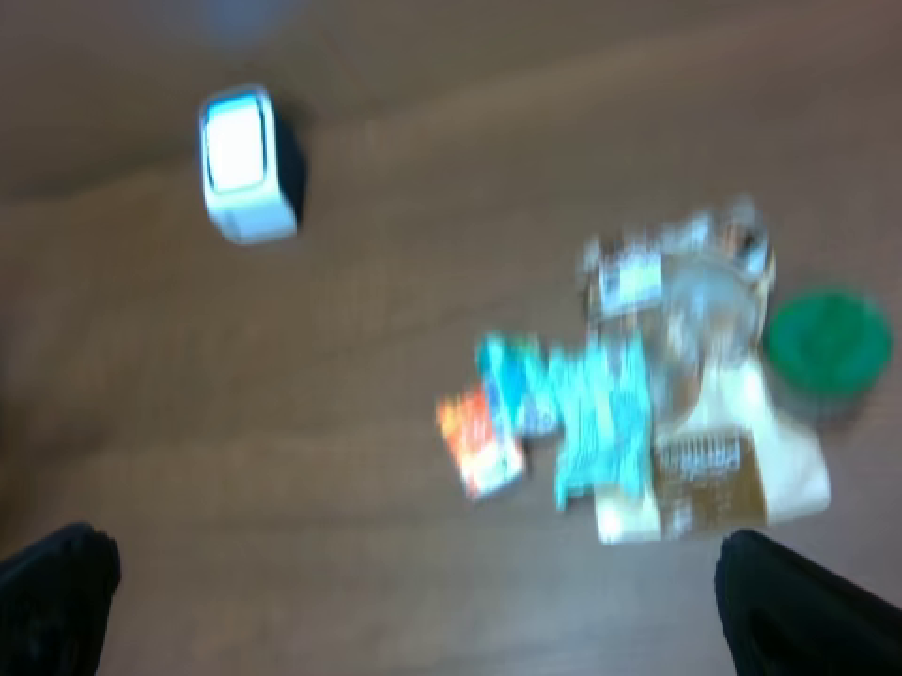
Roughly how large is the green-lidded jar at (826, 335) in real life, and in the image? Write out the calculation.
Real size ≈ 7.6 cm
Endpoints: (813, 291), (848, 410)
Size in the image = √((848 - 813)² + (410 - 291)²) = 124 px
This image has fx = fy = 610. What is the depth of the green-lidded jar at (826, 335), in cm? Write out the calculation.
Depth = focal length × real size / size in the image = 610 × 7.6 / 124 = 37.4 cm
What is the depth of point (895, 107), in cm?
49.2
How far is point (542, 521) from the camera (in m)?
0.461
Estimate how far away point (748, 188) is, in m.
0.508
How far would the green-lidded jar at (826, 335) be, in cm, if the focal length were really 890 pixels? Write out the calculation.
Depth = focal length × real size / size in the image = 890 × 7.6 / 124 = 54.5 cm
